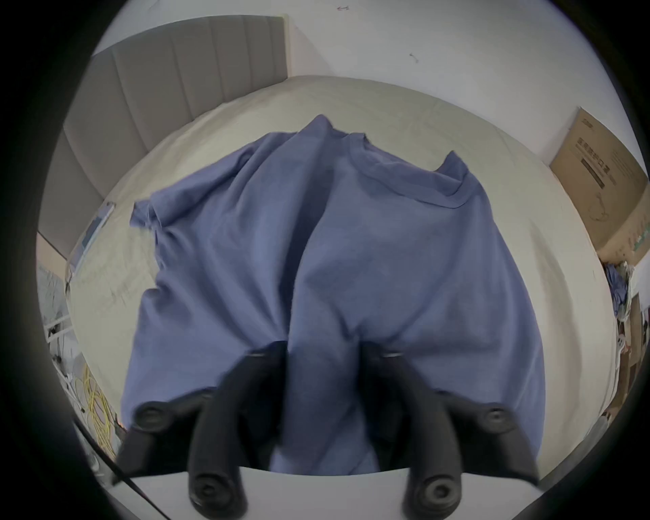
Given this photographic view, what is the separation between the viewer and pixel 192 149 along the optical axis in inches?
9.81

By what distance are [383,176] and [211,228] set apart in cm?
20.4

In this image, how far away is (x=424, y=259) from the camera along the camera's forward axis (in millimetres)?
161

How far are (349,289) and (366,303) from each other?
0.057ft

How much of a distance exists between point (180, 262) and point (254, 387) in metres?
0.15

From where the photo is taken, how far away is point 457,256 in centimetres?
16.6

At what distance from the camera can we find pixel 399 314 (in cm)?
13.9

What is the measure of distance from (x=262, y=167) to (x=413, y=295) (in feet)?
0.67

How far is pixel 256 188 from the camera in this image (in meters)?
0.19

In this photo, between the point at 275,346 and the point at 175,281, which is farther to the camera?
the point at 175,281

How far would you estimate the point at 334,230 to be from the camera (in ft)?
0.53

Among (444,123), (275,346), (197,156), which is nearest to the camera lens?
(275,346)

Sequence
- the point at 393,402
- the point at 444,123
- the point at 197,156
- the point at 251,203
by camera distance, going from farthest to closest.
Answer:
the point at 444,123 > the point at 197,156 > the point at 251,203 > the point at 393,402

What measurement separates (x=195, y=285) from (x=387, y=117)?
419 millimetres

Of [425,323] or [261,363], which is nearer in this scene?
[261,363]

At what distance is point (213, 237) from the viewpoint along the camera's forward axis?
170 millimetres

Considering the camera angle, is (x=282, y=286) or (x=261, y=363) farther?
(x=282, y=286)

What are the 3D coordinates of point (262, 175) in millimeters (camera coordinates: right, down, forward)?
(-69, -93, 191)

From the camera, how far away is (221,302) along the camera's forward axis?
0.15 m

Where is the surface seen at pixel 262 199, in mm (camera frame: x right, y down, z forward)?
(-63, -62, 181)

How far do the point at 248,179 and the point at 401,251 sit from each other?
183 mm

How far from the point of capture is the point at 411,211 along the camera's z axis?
0.19 meters

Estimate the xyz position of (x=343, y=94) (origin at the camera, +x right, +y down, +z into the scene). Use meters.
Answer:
(0.047, -0.446, 0.388)
